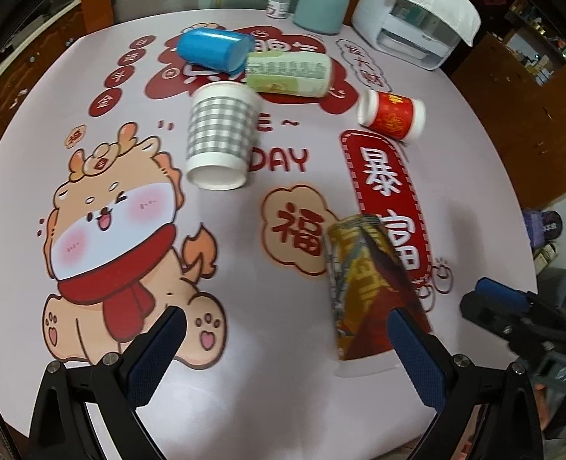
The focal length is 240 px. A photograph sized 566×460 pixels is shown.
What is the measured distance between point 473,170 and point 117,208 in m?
0.57

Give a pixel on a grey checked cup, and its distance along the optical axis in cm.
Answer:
[220,133], 17.9 cm

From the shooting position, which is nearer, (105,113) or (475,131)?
(105,113)

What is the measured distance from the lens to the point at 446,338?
22.0cm

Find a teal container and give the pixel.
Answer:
(319, 6)

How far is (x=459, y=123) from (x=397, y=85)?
7.49 inches

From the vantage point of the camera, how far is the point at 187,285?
18.8 cm

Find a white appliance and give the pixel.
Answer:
[413,20]

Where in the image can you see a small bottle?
(278, 2)

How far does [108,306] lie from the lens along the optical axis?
0.540ft

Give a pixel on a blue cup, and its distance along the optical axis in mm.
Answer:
(212, 51), 242 mm

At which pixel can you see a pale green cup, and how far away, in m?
(288, 73), 0.243 m

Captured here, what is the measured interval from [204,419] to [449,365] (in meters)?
0.20

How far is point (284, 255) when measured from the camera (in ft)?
0.71

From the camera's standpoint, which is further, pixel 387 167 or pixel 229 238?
pixel 387 167

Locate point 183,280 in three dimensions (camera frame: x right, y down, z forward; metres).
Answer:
(-0.086, 0.043, 0.189)

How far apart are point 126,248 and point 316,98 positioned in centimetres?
30.3

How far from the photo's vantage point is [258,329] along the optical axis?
0.618 ft

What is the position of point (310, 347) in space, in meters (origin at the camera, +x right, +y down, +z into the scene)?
(0.025, 0.103, 0.191)

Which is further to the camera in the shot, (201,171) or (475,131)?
(475,131)

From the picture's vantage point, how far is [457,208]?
29.5 cm

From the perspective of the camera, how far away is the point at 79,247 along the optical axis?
0.569 ft

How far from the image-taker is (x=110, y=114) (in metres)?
0.23
